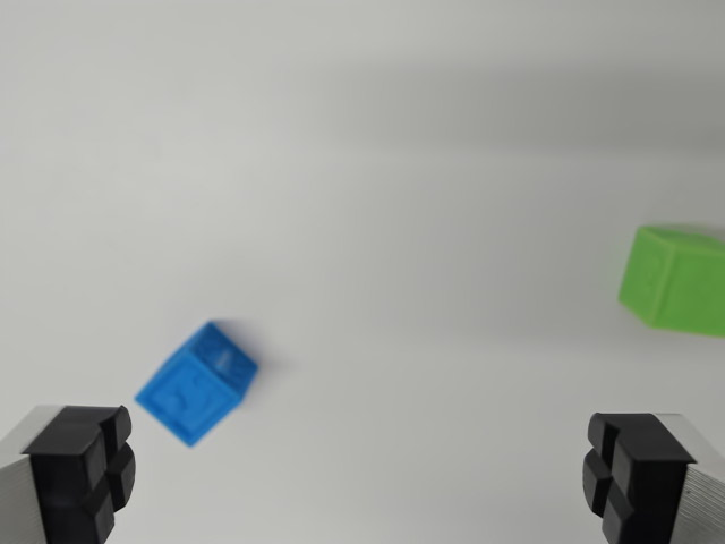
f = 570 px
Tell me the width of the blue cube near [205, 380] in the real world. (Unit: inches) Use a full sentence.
A gripper closing on the blue cube near [205, 380] needs an opening of about 2.9 in.
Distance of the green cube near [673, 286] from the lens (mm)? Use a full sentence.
Looking through the camera, the green cube near [673, 286] is about 363 mm away.
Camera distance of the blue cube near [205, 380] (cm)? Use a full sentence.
The blue cube near [205, 380] lies at roughly 39.3 cm from the camera.
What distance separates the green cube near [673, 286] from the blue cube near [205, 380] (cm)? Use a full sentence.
distance from the green cube near [673, 286] to the blue cube near [205, 380] is roughly 31.1 cm
